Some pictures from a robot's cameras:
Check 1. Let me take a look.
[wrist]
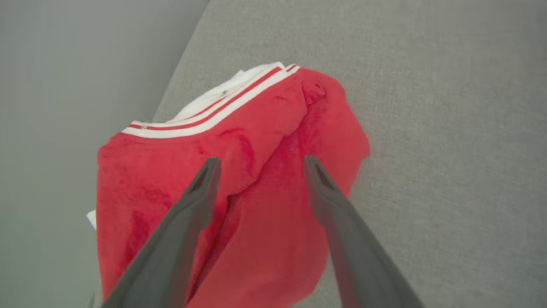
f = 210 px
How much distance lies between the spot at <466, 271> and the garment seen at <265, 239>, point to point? 17cm
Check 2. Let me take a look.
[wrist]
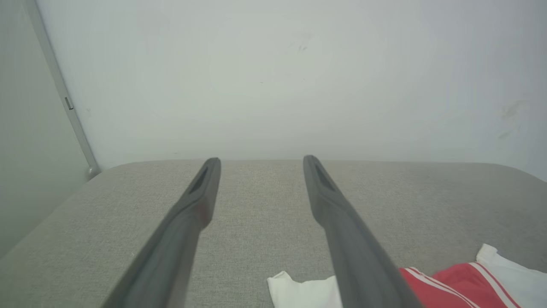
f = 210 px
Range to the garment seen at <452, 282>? 24cm
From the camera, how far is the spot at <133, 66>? 56cm
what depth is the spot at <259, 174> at 45cm
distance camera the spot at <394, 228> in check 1 18cm
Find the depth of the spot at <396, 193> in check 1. 18cm
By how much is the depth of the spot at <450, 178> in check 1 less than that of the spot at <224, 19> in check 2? 34cm
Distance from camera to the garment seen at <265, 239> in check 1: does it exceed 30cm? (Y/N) N
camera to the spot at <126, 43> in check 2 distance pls 53cm
